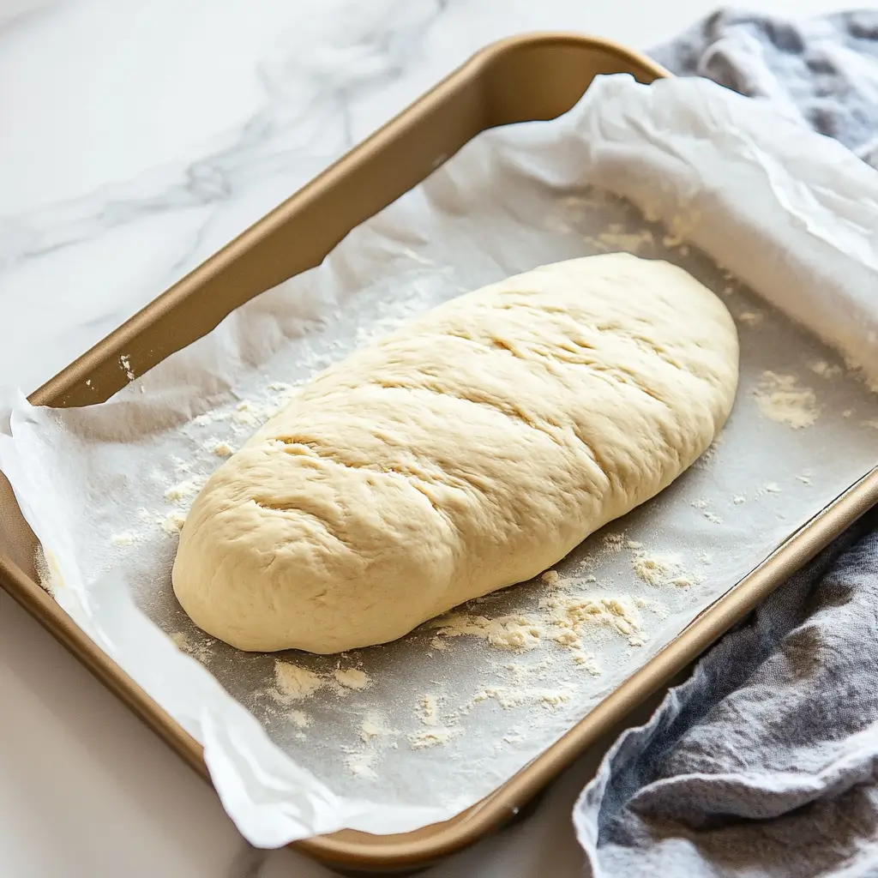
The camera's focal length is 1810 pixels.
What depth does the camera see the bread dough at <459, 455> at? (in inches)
28.7 inches.
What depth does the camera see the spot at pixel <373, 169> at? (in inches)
33.8 inches.
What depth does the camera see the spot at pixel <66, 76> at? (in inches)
38.1 inches.
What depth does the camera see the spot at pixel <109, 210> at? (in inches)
35.6 inches.
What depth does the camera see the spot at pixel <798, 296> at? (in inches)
32.7 inches.
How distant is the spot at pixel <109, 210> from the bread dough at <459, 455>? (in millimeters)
275 millimeters.
